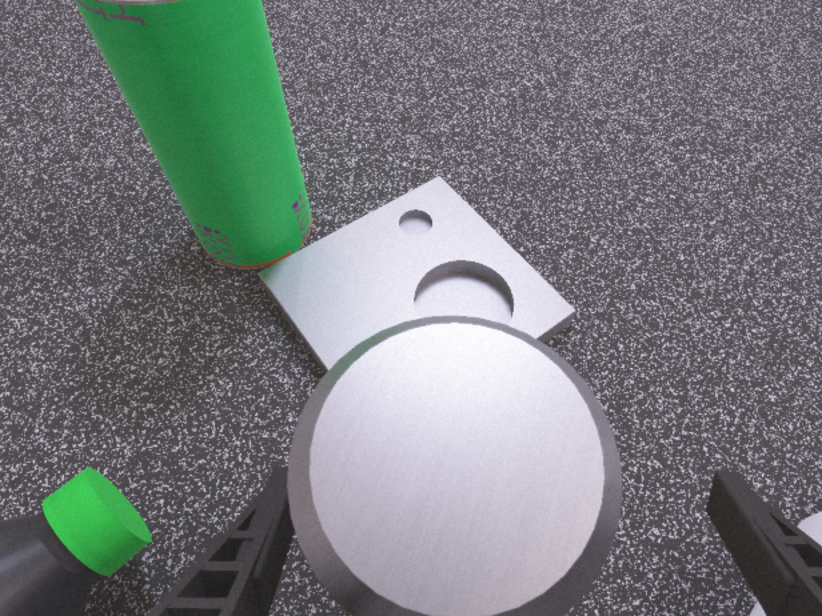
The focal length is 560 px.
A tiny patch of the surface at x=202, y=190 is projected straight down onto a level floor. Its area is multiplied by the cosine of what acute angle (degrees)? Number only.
90
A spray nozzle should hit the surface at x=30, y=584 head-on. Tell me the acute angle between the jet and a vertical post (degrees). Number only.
46
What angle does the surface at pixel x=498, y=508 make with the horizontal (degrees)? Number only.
0
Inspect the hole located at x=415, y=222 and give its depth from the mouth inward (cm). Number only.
0.5
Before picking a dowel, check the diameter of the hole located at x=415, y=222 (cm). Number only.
1.6
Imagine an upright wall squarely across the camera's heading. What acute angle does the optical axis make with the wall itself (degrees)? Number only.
31
